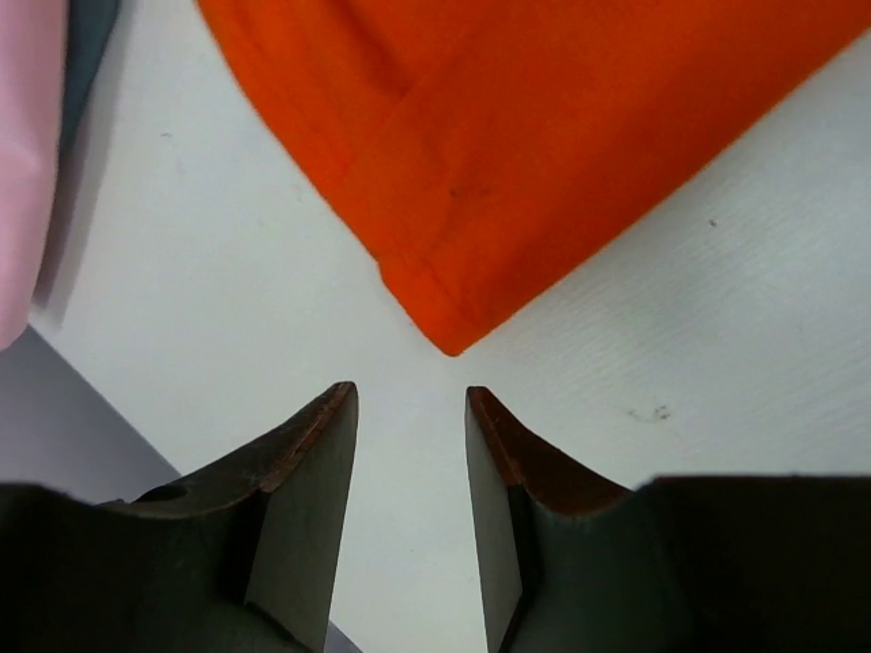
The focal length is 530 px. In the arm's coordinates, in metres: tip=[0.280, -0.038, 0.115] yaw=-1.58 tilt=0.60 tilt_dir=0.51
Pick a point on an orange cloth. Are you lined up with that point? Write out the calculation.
Orange cloth: at (485, 139)
Spot straight below the gripper: (481, 307)
Offset right in the image ≈ -0.002 m
Offset up in the image ≈ 0.066 m
Image right, in the arm's axes = (cos(yaw), sin(yaw)) = (cos(-1.58), sin(-1.58)) = (-0.009, -1.000)
Image up, in the arm's axes = (-sin(yaw), cos(yaw)) = (1.000, -0.009)
Move = offset right × image right + offset up × image up = -0.002 × (-0.009, -1.000) + 0.066 × (1.000, -0.009) = (0.066, 0.001) m
New position = tip + move = (0.280, -0.038) + (0.066, 0.001) = (0.346, -0.037) m
Distance to move = √(0.066² + 0.001²) = 0.066 m
Lined up (within 0.02 m)? 0.066 ≥ 0.02, so no
